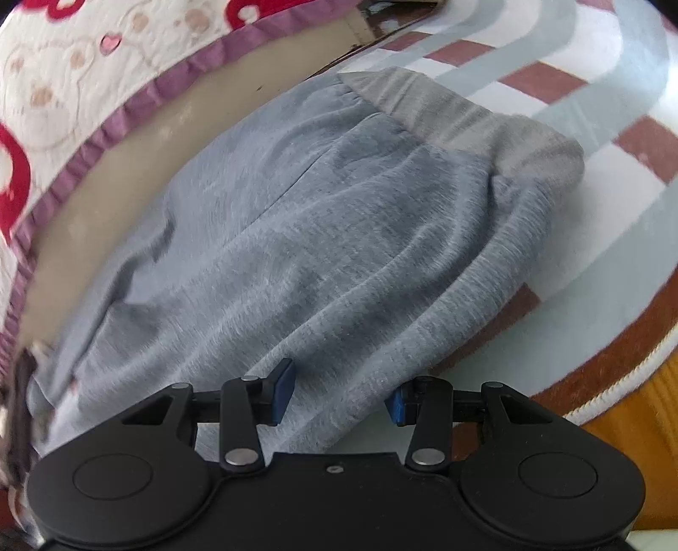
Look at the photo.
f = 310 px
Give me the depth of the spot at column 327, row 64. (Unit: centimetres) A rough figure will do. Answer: Somewhere near 43 centimetres.
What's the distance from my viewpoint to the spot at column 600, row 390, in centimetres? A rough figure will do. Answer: I'd estimate 10 centimetres.
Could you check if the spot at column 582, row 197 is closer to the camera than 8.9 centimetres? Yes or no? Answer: no
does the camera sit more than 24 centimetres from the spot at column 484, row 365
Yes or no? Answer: no
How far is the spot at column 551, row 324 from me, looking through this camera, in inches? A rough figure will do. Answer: Maybe 5 inches.
